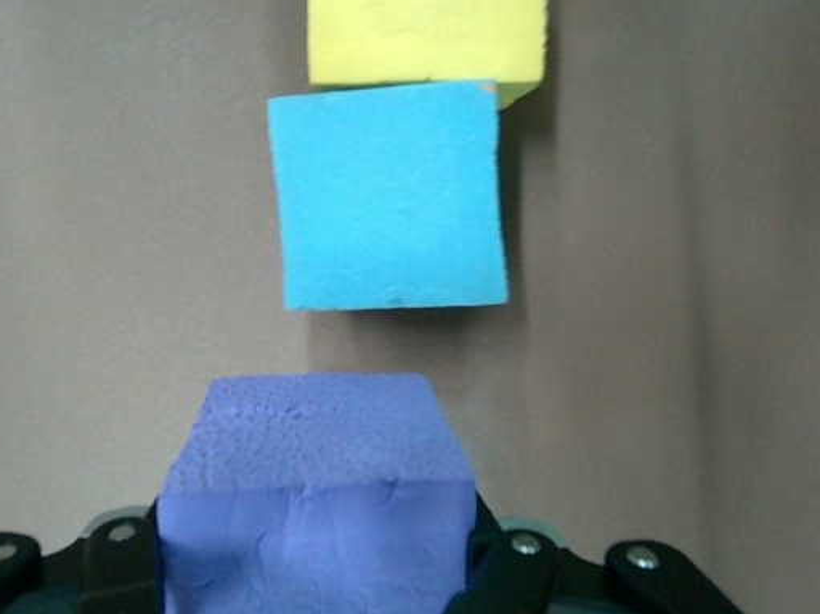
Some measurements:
Question: What is the direct line distance between the light blue block at column 385, row 172 and the purple block at column 318, row 497?
A) 8.8 cm B) 4.5 cm
Answer: A)

Question: open gripper how much for the light blue block at column 385, row 172?
A) 4.2 cm B) 8.4 cm C) 5.9 cm
Answer: C)

Question: Which of the two, the light blue block at column 385, row 172 or the purple block at column 318, row 497, is further from the camera?
A) the light blue block B) the purple block
Answer: A)

